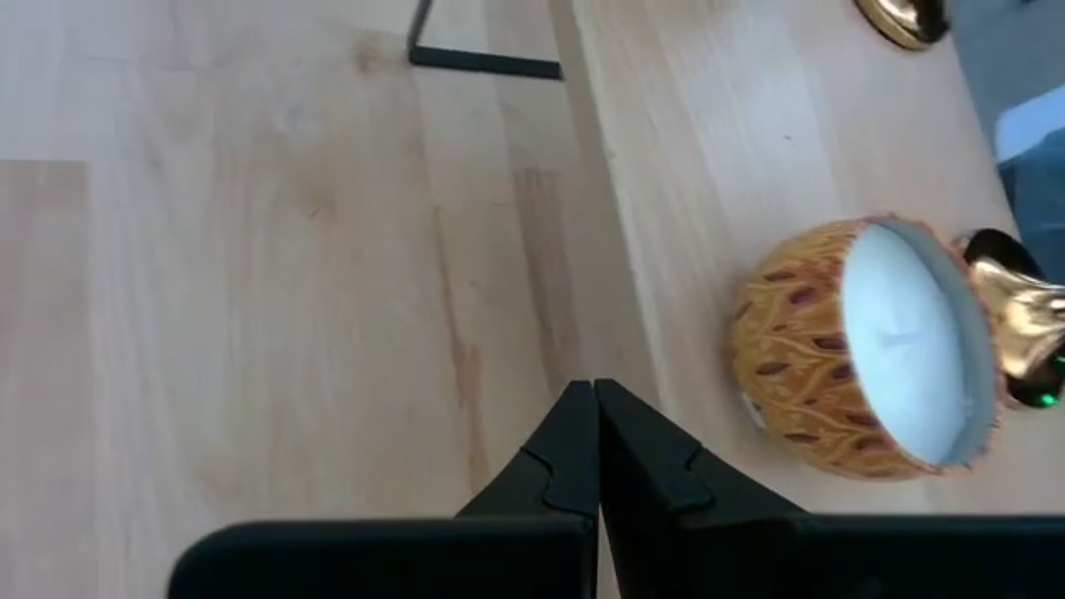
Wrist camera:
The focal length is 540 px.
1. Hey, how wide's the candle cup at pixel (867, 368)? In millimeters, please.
~64 mm
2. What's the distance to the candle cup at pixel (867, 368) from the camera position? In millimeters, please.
~113 mm
